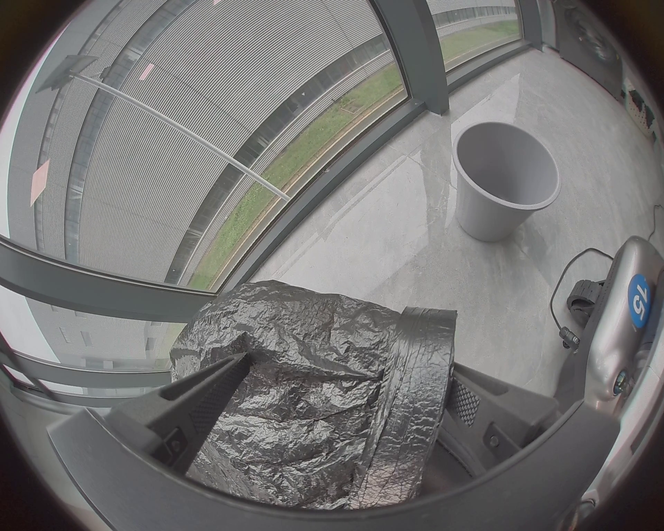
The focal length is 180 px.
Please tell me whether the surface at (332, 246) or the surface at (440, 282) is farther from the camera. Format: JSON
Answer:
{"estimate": "surface at (332, 246)"}
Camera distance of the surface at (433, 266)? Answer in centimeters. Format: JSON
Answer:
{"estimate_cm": 47.6}
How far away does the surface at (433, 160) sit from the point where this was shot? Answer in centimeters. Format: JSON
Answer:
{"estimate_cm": 52.3}
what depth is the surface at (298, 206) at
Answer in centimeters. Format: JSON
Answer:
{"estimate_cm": 70.3}
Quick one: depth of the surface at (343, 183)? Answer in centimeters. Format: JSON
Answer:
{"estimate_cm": 67.8}
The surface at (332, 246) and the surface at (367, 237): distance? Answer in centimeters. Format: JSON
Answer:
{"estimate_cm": 13.2}
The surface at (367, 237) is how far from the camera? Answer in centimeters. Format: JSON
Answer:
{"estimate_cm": 59.2}
